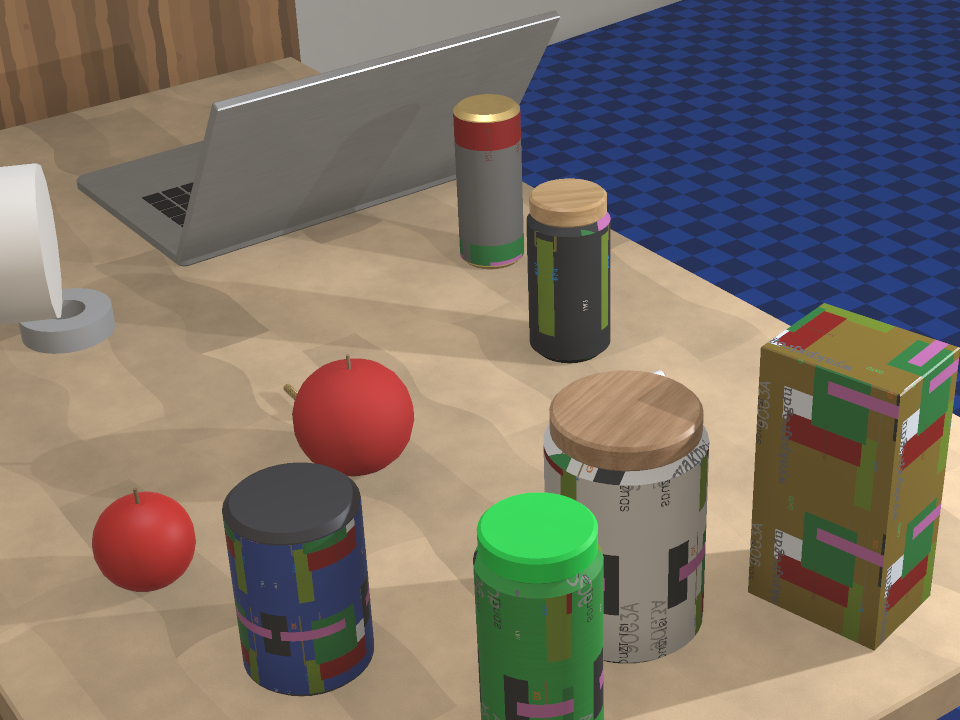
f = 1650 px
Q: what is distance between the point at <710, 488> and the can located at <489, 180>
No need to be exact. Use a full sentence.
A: distance from the point at <710, 488> to the can located at <489, 180> is roughly 36 centimetres
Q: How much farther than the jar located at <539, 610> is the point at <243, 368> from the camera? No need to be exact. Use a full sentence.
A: The additional distance from the camera to the point at <243, 368>, beyond the jar located at <539, 610>, is 44 centimetres.
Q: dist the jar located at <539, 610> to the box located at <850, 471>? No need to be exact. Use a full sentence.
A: The box located at <850, 471> lies at a distance from the jar located at <539, 610> of about 20 centimetres.
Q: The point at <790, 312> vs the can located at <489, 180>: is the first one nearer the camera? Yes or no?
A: no
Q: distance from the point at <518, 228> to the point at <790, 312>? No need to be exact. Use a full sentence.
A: Measured point to point, the point at <518, 228> and the point at <790, 312> are 184 centimetres apart.
